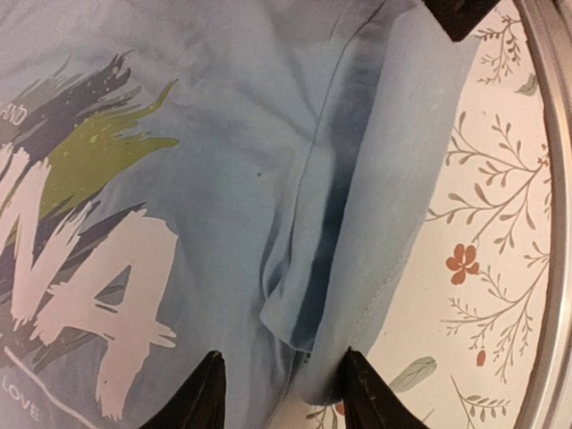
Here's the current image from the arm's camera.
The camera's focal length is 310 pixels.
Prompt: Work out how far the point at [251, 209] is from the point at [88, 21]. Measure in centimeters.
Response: About 20.5 cm.

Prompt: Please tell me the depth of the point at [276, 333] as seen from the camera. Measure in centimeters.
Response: About 12.4 cm.

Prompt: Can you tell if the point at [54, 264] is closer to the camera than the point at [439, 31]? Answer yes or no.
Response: No.

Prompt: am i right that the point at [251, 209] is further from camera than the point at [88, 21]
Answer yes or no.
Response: No.

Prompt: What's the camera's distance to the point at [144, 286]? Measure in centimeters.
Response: About 13.4 cm.

